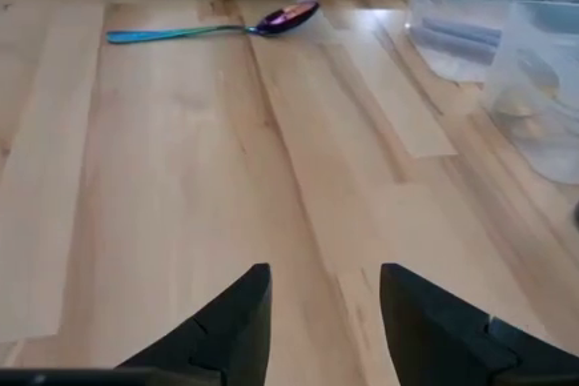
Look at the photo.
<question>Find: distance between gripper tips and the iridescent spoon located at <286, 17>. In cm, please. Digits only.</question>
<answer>37.7</answer>
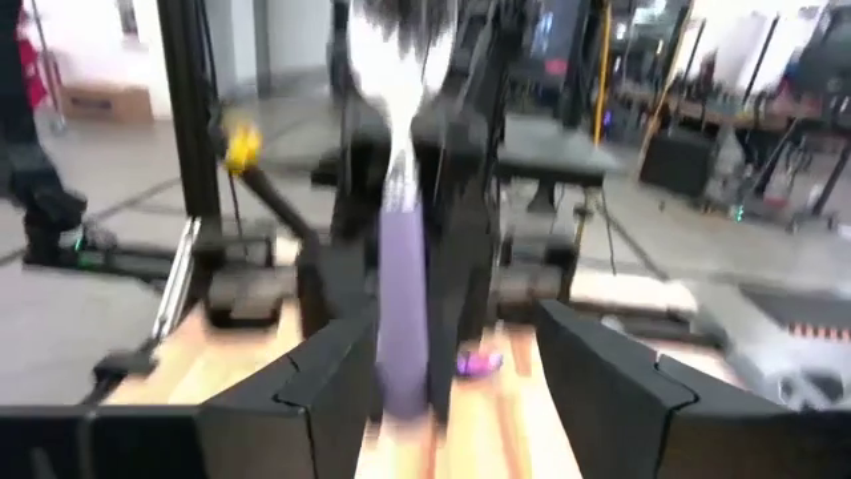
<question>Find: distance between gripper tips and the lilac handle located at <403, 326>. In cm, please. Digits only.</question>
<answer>3.6</answer>
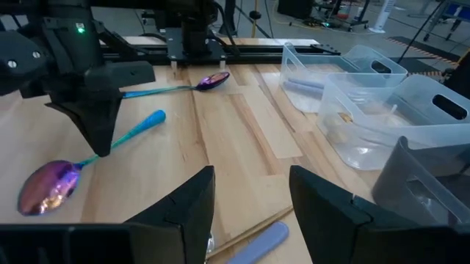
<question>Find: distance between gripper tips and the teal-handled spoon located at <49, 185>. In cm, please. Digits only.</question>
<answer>23.8</answer>
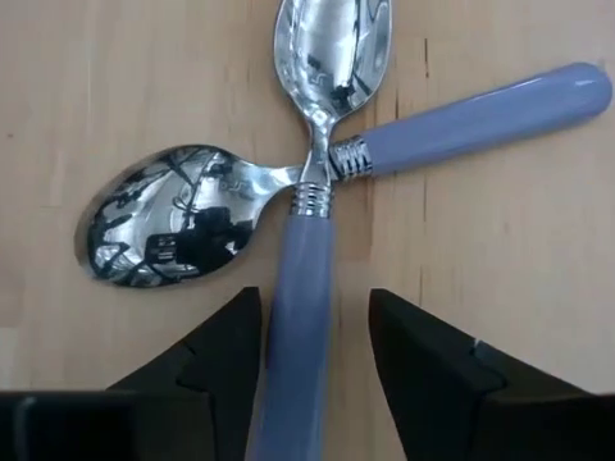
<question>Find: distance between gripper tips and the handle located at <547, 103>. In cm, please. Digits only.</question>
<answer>9.1</answer>
